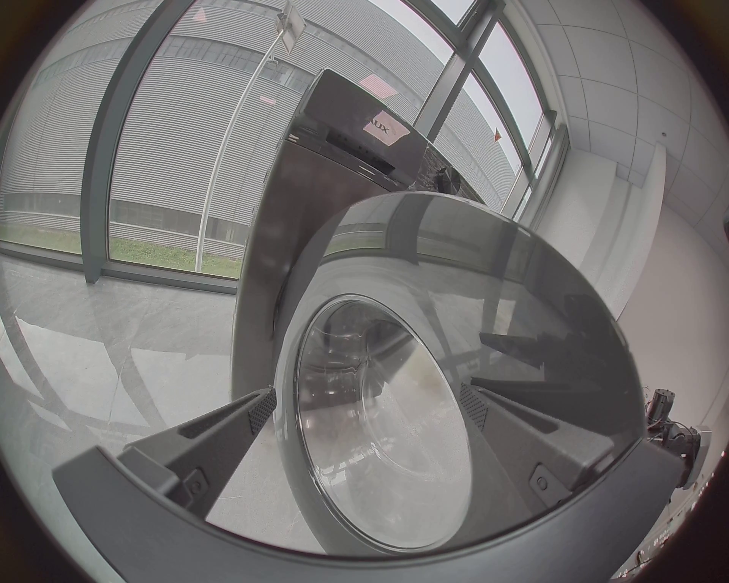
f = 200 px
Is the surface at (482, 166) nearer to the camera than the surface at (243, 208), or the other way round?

The surface at (243, 208).

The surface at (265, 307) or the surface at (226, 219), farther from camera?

The surface at (226, 219).

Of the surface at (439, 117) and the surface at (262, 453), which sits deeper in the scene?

The surface at (439, 117).

